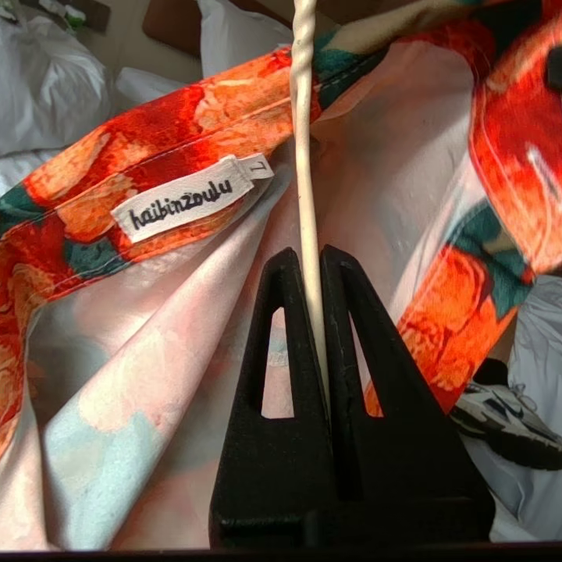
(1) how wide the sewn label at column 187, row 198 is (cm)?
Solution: about 1.5 cm
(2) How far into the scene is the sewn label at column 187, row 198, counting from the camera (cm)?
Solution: about 16.7 cm
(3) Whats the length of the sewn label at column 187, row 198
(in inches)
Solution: about 2.1 in
